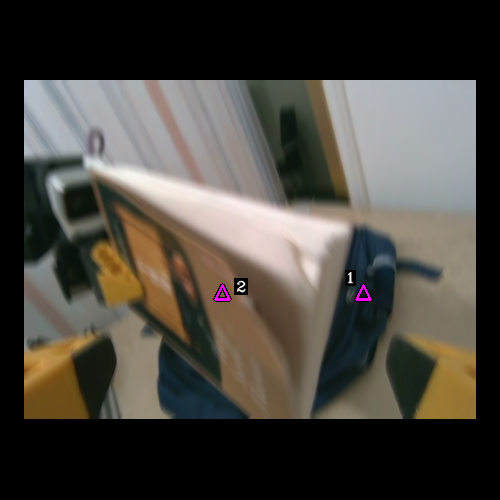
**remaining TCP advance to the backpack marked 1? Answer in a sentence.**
Only counting the approach direction, the backpack marked 1 is forward of the fingertip plane by 27.9 cm.

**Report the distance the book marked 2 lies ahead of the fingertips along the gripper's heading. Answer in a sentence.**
Looking down the gripper's axis, the fingertips are behind the book marked 2 by 4.6 cm.

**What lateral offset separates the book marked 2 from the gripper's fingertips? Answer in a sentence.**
I need to move sideways to line up with the book marked 2, and the move is 1.6 cm to the left.

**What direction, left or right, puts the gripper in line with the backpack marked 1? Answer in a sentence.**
With respect to the fingers, the backpack marked 1 is located on the right.

